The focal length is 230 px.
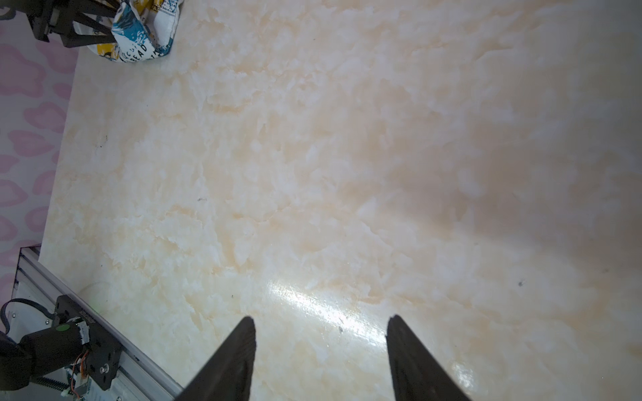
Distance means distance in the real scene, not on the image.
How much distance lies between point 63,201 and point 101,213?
0.473ft

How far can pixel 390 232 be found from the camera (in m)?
0.210

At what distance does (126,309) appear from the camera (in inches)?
13.99

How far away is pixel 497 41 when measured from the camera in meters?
0.186

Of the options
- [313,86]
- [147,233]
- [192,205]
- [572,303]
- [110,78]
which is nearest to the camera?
[572,303]

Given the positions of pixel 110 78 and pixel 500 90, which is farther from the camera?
pixel 110 78

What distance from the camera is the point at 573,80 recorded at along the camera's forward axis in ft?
0.547

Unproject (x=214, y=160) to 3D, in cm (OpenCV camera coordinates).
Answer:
(-14.0, -4.8, 30.1)

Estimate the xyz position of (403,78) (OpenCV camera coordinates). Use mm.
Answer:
(81, -108, 214)

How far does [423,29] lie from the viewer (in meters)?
0.209

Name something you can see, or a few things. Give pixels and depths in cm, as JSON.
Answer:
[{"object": "printed garment", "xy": [145, 34], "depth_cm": 33.4}, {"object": "marble-look table", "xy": [347, 174], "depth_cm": 22.9}]

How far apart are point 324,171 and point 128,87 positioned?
1.310 feet

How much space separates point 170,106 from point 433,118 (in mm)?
364

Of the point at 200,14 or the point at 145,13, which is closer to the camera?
the point at 200,14

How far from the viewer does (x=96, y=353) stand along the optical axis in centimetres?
36.0

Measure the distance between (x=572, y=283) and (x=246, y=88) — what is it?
14.01 inches

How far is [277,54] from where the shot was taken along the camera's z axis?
27.2 cm

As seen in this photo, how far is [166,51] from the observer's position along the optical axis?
13.72 inches
